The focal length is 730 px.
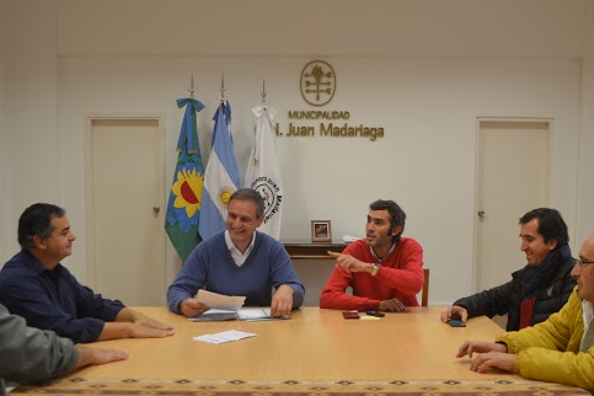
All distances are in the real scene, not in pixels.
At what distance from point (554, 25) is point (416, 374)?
5.08m

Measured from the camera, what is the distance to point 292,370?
8.24 feet

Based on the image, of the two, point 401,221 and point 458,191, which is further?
point 458,191

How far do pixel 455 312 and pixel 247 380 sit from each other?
1337 mm

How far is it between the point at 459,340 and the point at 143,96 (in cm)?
457

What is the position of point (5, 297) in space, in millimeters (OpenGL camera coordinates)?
(-1110, -379, -2821)

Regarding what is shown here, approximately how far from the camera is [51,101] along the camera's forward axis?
677cm

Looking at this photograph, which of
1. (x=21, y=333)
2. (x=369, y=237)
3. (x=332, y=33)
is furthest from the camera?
(x=332, y=33)

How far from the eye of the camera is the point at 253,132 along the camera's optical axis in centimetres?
673

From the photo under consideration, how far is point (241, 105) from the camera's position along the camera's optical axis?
6.72 metres

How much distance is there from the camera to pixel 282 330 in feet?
10.4

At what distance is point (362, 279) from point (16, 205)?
4.08 metres

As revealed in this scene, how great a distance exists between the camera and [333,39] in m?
6.68

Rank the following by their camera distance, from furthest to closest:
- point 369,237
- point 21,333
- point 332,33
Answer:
point 332,33, point 369,237, point 21,333

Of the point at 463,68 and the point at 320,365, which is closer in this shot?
the point at 320,365

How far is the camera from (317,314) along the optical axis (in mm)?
3597

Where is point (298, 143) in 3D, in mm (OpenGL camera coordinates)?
(14, 497, -6753)

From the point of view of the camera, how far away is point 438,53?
6686 millimetres

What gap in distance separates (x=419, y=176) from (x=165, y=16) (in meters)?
2.71

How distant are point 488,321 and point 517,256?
367 cm

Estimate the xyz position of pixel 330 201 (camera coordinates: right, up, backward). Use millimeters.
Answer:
(309, -31, -6760)

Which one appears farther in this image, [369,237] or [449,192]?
[449,192]

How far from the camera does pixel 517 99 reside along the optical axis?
6701 mm
